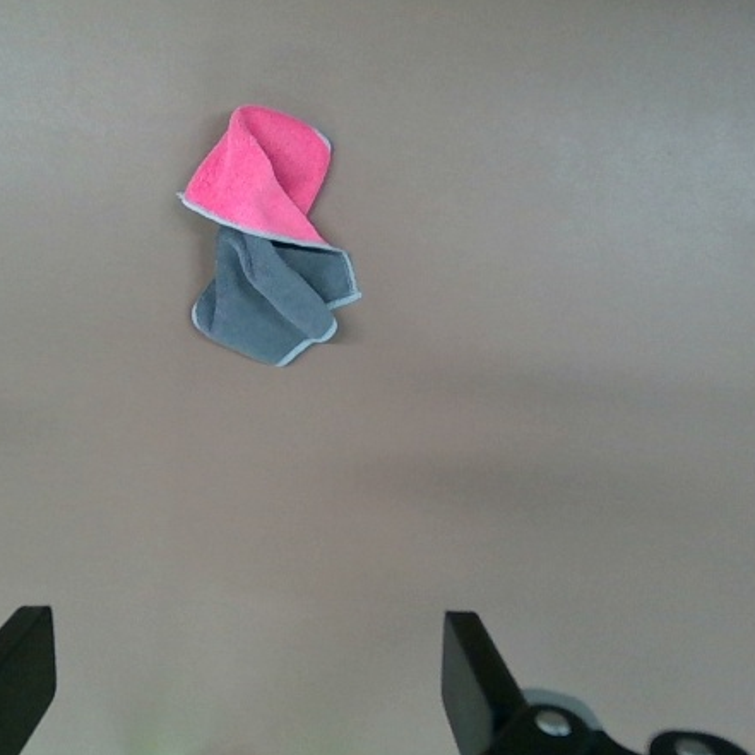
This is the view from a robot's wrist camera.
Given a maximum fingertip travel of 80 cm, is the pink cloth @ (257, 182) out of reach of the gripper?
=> No.
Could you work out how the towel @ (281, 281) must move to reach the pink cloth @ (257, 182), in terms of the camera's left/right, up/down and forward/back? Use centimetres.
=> Left by 1.7 cm / up by 6.9 cm / back by 3.0 cm.
